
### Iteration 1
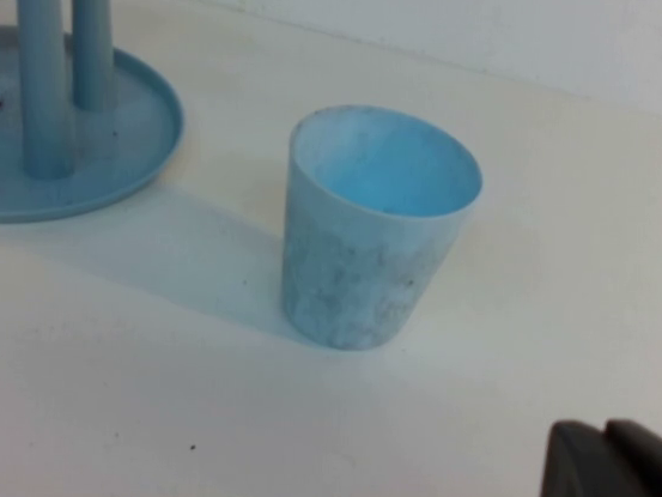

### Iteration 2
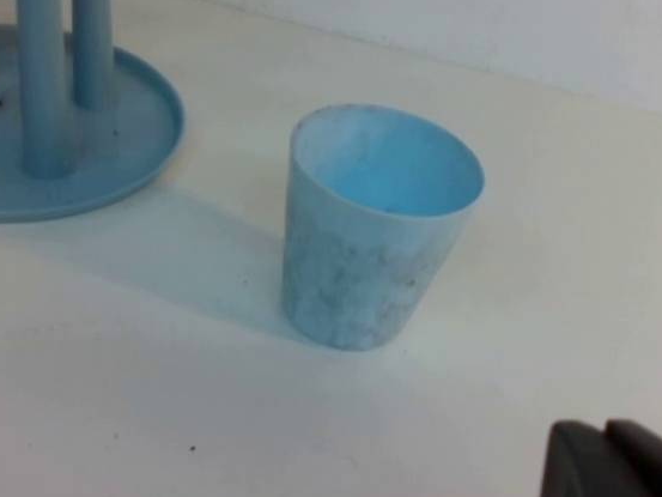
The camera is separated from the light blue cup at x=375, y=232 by twenty-seven centimetres.
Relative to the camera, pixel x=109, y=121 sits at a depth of forty-two centimetres.
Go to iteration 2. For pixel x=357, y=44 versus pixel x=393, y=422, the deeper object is pixel x=357, y=44.
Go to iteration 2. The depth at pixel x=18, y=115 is forty-one centimetres.
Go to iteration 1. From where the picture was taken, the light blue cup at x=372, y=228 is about twenty-seven centimetres away.
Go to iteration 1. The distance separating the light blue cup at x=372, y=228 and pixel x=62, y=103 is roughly eighteen centimetres.
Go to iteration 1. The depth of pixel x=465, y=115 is fifty-three centimetres.
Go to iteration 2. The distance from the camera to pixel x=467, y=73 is fifty-eight centimetres.
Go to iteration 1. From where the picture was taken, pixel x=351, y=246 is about twenty-eight centimetres away.
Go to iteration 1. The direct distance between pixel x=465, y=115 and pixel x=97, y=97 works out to twenty-five centimetres.
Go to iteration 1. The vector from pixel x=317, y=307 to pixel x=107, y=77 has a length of twenty-one centimetres.
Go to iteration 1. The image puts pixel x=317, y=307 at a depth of thirty-one centimetres.
